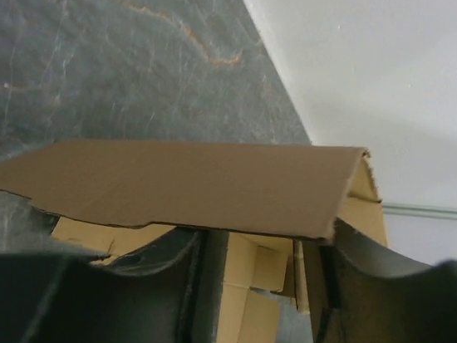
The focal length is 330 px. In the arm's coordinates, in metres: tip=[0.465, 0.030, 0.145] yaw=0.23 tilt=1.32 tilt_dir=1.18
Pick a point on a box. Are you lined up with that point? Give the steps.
Box: at (290, 192)
Where the gripper would land if lowered straight down: (69, 191)
Offset right in the picture ≈ -0.031 m, ignoring height (the point only appears right of the landing spot because of the viewpoint)
Offset up in the picture ≈ 0.005 m
Picture right, in the arm's axes = (cos(yaw), sin(yaw)) = (cos(0.23), sin(0.23)) = (0.974, 0.228)
Picture up, in the arm's axes = (-sin(yaw), cos(yaw)) = (-0.228, 0.974)
Move = offset right × picture right + offset up × picture up = -0.031 × (0.974, 0.228) + 0.005 × (-0.228, 0.974) = (-0.031, -0.002) m
Target = tip + move = (0.465, 0.030) + (-0.031, -0.002) = (0.434, 0.028) m
Distance to move = √((-0.031)² + (-0.002)²) = 0.031 m
Lined up (within 0.02 m)? 0.031 ≥ 0.02, so no
